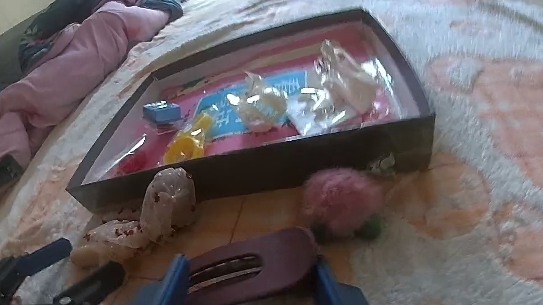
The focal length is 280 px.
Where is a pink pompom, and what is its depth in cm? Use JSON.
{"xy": [338, 198], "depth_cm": 12.3}
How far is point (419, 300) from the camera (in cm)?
9.7
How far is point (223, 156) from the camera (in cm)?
15.8
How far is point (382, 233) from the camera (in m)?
0.13
